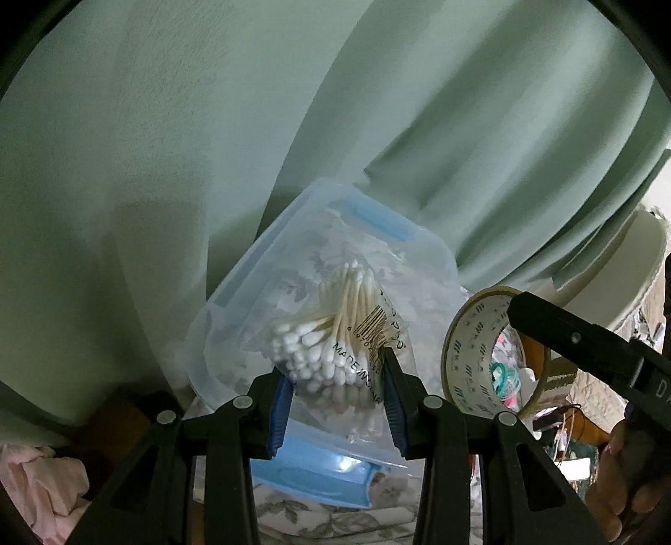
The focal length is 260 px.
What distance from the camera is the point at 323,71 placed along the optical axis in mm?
198

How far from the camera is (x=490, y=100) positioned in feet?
0.915

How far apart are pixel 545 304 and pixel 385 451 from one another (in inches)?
4.74

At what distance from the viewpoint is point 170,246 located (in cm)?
14.9

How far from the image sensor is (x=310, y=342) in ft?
0.325

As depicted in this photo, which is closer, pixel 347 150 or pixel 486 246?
pixel 347 150

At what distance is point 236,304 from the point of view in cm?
17.4

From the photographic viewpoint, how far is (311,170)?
0.415 metres

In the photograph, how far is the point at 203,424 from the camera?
0.067 metres

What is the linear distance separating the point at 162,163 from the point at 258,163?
0.176 meters

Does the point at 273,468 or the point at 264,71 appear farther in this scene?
the point at 264,71

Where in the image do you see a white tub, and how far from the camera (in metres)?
[414,291], 0.516 metres

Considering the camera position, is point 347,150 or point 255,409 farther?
point 347,150

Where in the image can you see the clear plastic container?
(235, 294)

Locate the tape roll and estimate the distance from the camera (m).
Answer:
[474,352], 0.162 m

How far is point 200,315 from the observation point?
5.51 inches

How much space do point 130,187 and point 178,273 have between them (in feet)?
0.313

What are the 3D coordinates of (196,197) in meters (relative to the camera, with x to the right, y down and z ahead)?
(-0.093, -0.061, 0.150)

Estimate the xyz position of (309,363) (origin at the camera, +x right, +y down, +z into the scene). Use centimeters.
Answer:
(-0.9, 2.9, 9.6)

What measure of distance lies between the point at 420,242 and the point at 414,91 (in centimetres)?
25.8
